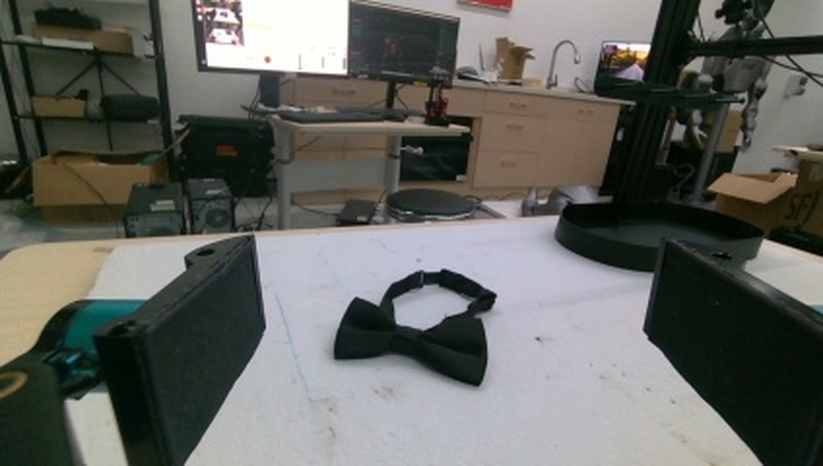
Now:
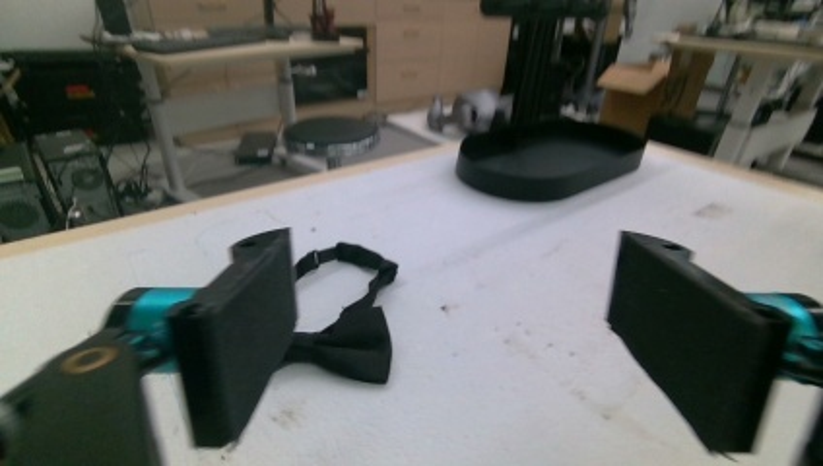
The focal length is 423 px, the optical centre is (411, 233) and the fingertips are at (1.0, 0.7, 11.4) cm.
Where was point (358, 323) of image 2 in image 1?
[459, 329]
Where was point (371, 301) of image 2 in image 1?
[471, 317]
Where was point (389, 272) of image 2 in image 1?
[487, 300]
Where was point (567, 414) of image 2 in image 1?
[666, 451]
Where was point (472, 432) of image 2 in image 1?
[563, 443]
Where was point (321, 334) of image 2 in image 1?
[424, 332]
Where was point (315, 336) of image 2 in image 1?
[419, 332]
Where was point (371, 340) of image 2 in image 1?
[471, 346]
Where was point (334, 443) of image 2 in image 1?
[429, 421]
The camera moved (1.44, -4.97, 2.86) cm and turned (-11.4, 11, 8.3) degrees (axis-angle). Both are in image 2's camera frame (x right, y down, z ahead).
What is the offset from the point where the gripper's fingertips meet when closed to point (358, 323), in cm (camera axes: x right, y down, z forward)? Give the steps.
Same point in image 1: (459, 329)
Lens distortion: small
Without the rotation = (459, 329) rotated by (11.4, -11, -8.3) degrees = (384, 241)
Shift in y = 241 - 323 = -82 px
Pixels from centre = 241 - 233 = 8 px
Depth = (focal length * move down - pixels from centre * move ahead) / shift = (423 * (-4.97) - 8 * 2.86) / (-82) = (-2102.31 - 22.88) / (-82) = -2125.19 / (-82) = 25.9 cm
Right of the camera = (x - centre x) * depth / focal length = (358 - 411) * 25.9 / 423 = -3.2 cm
Down from the camera = (y - centre y) * depth / focal length = (323 - 233) * 25.9 / 423 = 5.5 cm
From the fingertips = (right, down, depth) - fingertips = (-3.2, 5.5, 25.9) - (1.0, 0.7, 11.4) = (-4.2, 4.8, 14.5) cm
Would closing now pinch that exact spot? no
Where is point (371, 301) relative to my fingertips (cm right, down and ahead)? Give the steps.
Same point in image 1: (471, 317)
Lens distortion: small
Without the rotation = (471, 317) rotated by (11.4, -11, -8.3) degrees = (394, 228)
Shift in y = 228 - 301 = -73 px
Pixels from centre = 228 - 233 = -5 px
Depth = (focal length * move down - pixels from centre * move ahead) / shift = (423 * (-4.97) - (-5) * 2.86) / (-73) = (-2102.31 - (-14.3)) / (-73) = -2088.01 / (-73) = 28.6 cm
Right of the camera = (x - centre x) * depth / focal length = (371 - 411) * 28.6 / 423 = -2.7 cm
Down from the camera = (y - centre y) * depth / focal length = (301 - 233) * 28.6 / 423 = 4.6 cm
From the fingertips = (right, down, depth) - fingertips = (-2.7, 4.6, 28.6) - (1.0, 0.7, 11.4) = (-3.7, 3.9, 17.2) cm
Would closing now pinch that exact spot? no
